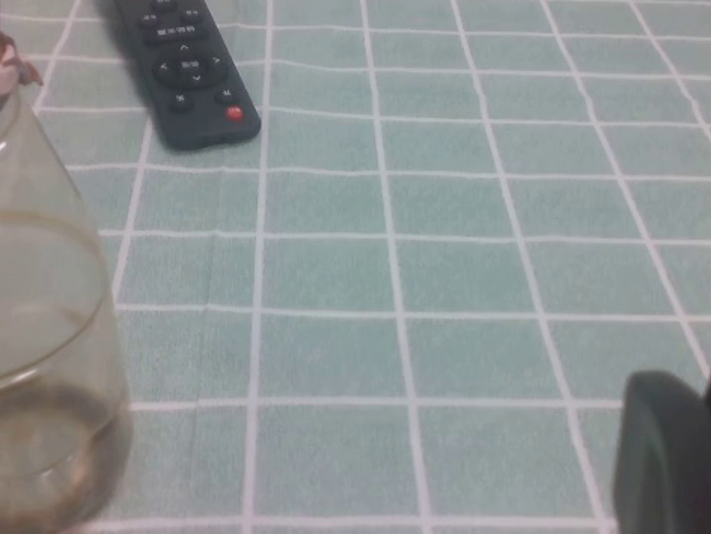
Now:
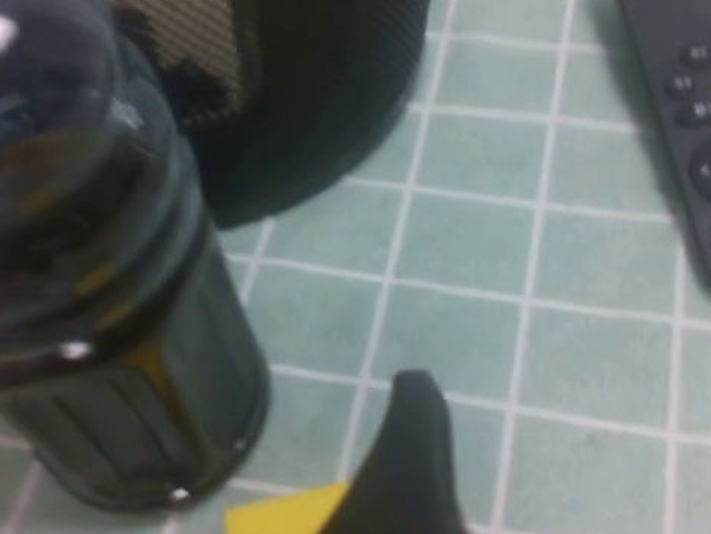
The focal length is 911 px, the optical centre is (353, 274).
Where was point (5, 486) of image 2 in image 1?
out of view
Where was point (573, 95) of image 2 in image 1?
[74, 45]
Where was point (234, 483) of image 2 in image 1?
out of view
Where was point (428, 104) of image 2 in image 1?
out of view
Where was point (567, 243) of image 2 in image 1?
[55, 129]
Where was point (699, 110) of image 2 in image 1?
[161, 33]
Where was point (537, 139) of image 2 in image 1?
[39, 71]
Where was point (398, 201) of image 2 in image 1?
out of view
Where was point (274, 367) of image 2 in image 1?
out of view
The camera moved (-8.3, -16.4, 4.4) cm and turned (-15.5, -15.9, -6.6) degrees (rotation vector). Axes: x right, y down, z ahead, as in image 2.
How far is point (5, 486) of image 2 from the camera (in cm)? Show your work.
In image 1: out of view, so can't triangulate
Depth by eye ≈ 30.4 cm
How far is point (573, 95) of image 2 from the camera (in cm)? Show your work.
In image 1: (74, 45)
Lens distortion: small
With the camera's turn undone = (74, 45) rotated by (15.5, 15.9, 6.6) degrees = (364, -247)
Shift in y = -247 - 95 = -342 px
Pixels from centre = -247 - 274 = -521 px
Depth = (focal length × move down - pixels from centre × move ahead) / shift = (911 × (-16.4) - (-521) × 4.4) / (-342) = (-14940.4 - (-2292.4)) / (-342) = -12648 / (-342) = 37.0 cm
